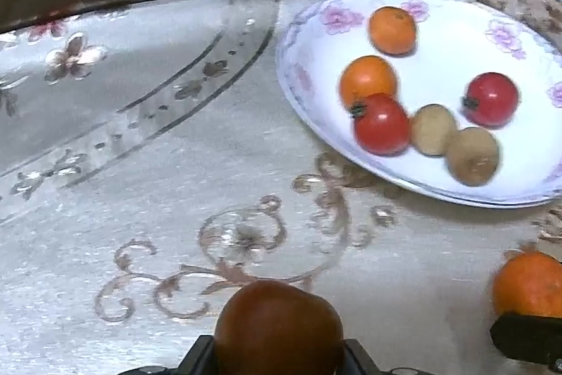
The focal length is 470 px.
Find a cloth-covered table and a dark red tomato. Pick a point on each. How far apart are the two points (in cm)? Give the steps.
Cloth-covered table: pixel (20, 178), depth ≈ 21.7 cm
Dark red tomato: pixel (277, 346), depth ≈ 12.7 cm
Gap across the image ≈ 14.6 cm
Depth gap = 21.7 − 12.7 = 9.0 cm
Straight-line distance = √(gap across the image² + depth gap²) = √(14.6² + 9.0²) = 17.2 cm
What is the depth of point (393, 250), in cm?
20.5
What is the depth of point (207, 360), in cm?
12.7
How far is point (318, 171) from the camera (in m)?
0.228
